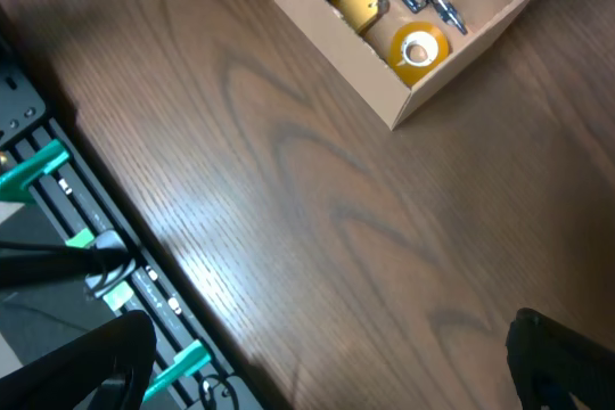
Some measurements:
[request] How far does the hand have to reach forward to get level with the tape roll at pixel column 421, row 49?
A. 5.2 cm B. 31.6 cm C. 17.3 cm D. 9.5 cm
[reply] B
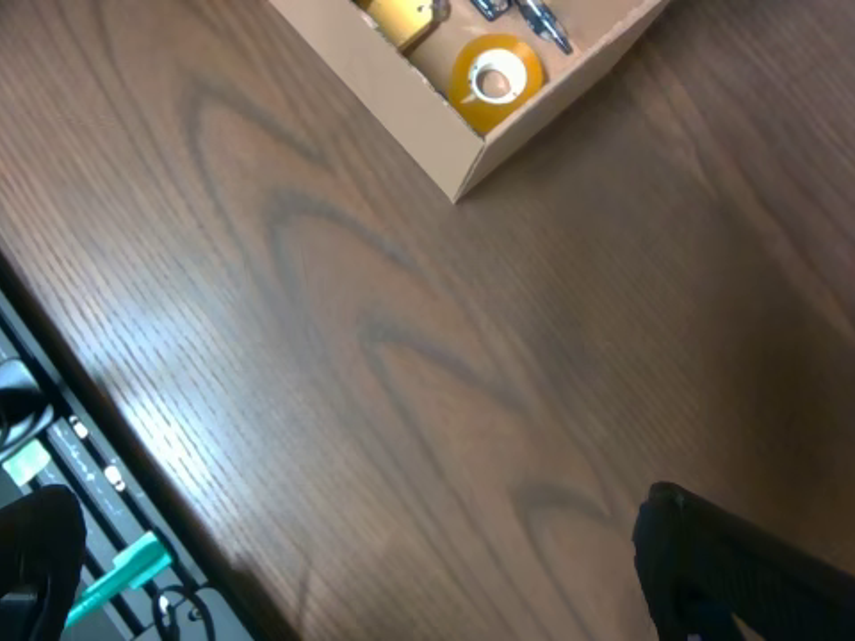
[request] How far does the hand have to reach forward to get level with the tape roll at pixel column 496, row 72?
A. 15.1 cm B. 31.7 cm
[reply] B
